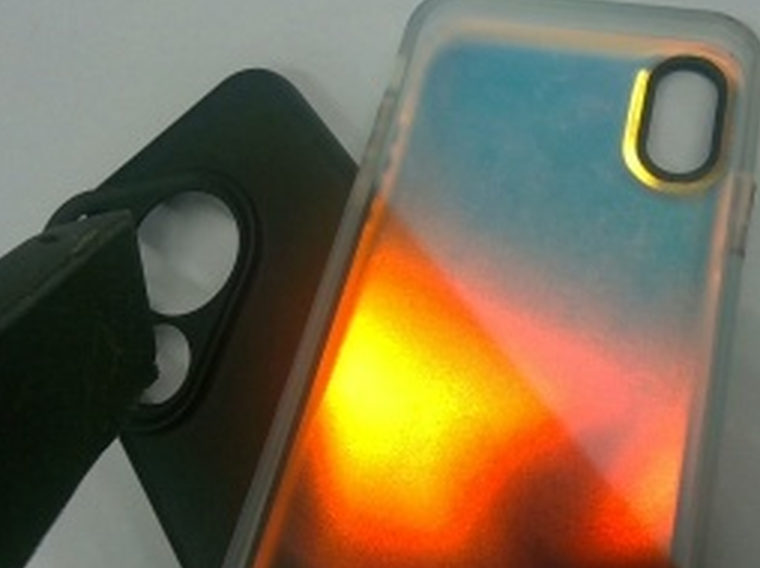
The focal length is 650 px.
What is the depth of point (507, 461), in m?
0.12
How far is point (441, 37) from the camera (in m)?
0.16
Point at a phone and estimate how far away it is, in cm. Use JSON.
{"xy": [489, 455], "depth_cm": 12.2}
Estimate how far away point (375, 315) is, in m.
0.14
